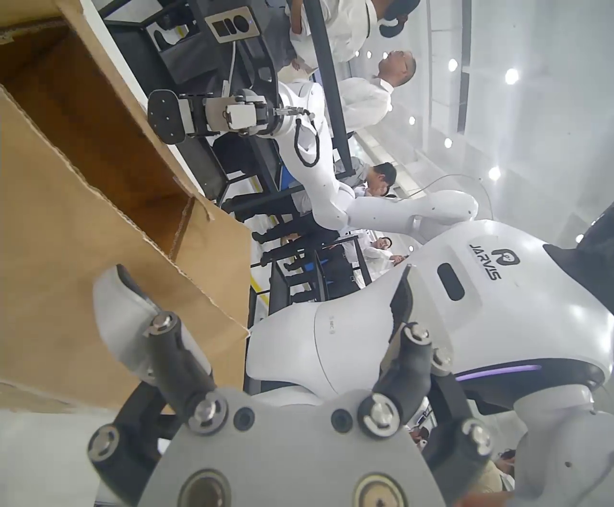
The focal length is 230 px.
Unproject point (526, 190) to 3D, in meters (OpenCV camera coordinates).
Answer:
(4.168, -1.201, 3.832)

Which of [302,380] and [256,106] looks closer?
[256,106]

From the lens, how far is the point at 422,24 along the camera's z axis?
4.342m

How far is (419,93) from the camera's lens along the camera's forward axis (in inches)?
204.19

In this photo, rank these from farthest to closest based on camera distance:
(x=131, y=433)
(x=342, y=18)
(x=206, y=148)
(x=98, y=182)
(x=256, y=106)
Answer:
(x=206, y=148)
(x=342, y=18)
(x=98, y=182)
(x=256, y=106)
(x=131, y=433)

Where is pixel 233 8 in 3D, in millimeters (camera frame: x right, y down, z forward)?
(-62, -257, 219)

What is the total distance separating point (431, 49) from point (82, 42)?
22.560 ft

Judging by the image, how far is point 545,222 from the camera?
3650mm

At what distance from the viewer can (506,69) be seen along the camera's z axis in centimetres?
348.7

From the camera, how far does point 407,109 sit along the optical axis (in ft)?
17.975

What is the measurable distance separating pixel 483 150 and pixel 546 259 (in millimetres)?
5835

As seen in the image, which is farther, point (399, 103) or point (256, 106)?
point (399, 103)

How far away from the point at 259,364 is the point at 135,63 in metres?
1.152

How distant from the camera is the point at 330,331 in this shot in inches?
18.08

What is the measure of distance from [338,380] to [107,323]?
17.51 inches

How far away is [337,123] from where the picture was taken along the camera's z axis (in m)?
0.862

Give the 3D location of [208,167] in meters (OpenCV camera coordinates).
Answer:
(-0.453, -0.478, 1.213)

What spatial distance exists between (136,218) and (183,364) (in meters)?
0.366

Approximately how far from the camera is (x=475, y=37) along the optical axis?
372.1 centimetres

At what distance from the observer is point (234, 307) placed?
1.040ft

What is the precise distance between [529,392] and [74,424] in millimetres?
584

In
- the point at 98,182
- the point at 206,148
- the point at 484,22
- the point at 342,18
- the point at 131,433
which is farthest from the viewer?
the point at 484,22
